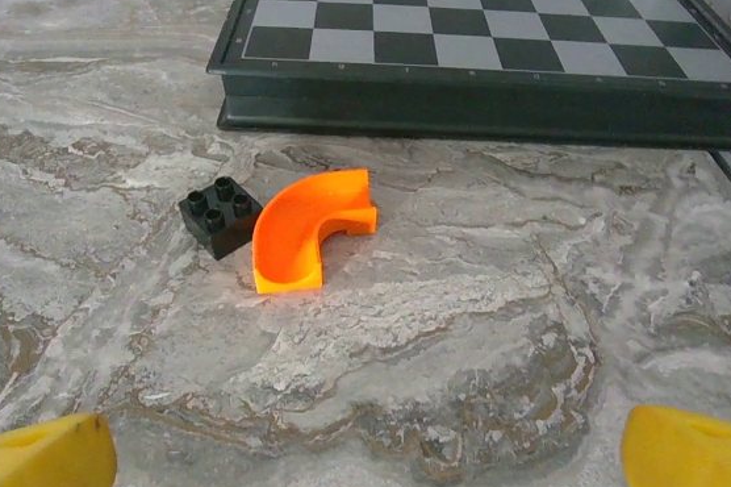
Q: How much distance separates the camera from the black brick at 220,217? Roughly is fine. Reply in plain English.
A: The distance from the camera to the black brick at 220,217 is 25 cm.
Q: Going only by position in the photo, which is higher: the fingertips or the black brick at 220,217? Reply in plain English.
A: The black brick at 220,217 is higher in the photo.
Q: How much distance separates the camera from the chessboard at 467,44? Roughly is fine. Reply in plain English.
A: The distance from the camera to the chessboard at 467,44 is 33 cm.
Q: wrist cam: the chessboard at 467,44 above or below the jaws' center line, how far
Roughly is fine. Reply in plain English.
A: In the gripper frame, the vertical correction needed to align with the chessboard at 467,44 is 5 cm up.
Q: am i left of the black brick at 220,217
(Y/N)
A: N
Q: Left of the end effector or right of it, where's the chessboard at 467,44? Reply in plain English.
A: In the photo, the chessboard at 467,44 is found to the right of the gripper.
